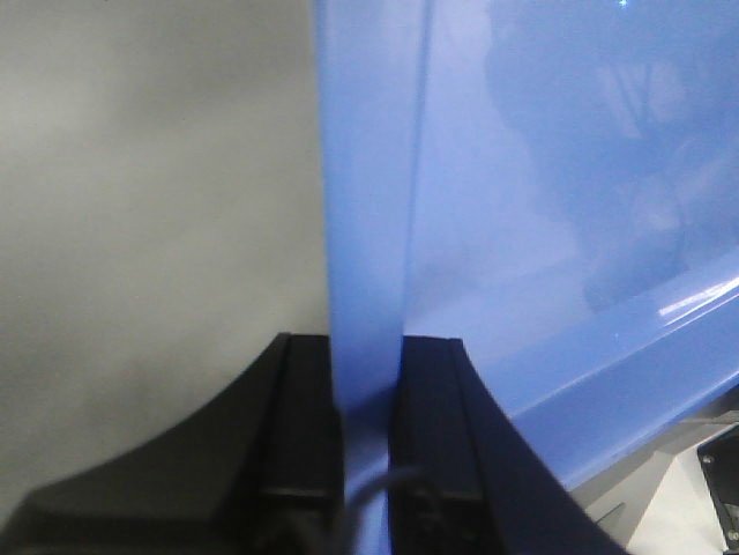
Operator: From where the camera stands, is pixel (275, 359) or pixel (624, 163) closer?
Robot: pixel (275, 359)
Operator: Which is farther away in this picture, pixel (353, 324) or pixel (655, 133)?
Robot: pixel (655, 133)
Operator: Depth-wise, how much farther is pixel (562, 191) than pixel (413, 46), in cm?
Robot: 14.2 cm
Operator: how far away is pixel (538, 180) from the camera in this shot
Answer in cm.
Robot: 21.5 cm
